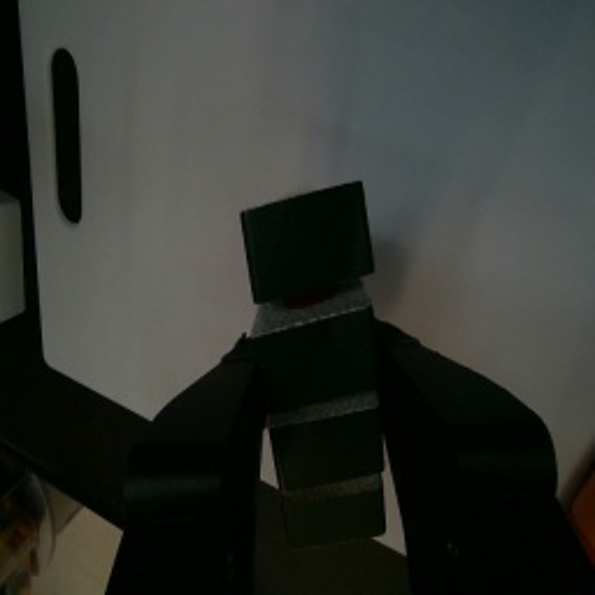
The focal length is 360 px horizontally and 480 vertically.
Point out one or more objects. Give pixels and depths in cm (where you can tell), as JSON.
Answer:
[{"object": "roll", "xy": [317, 291]}, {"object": "board", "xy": [466, 187], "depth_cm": 14.7}]

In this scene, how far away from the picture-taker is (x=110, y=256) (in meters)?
0.22

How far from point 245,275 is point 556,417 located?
0.15 m

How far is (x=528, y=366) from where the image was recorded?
0.15 metres

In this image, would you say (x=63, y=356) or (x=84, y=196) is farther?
(x=63, y=356)

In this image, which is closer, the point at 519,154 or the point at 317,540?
the point at 317,540

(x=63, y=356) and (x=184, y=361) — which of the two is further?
(x=63, y=356)

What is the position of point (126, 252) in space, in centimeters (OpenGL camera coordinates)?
(-10.3, 2.1, -21.5)

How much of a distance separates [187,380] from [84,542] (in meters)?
0.19

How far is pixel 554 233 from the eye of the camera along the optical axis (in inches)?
5.50

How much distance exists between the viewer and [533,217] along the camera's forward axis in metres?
0.14

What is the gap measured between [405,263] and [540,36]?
78 millimetres

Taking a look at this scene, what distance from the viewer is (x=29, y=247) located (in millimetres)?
244

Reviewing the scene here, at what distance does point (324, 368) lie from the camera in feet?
0.32

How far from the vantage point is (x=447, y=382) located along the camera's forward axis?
91mm

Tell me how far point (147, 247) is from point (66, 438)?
0.16 meters

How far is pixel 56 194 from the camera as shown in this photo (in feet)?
0.73

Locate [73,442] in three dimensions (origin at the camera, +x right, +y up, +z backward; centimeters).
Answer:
(-17.6, -8.4, -27.9)
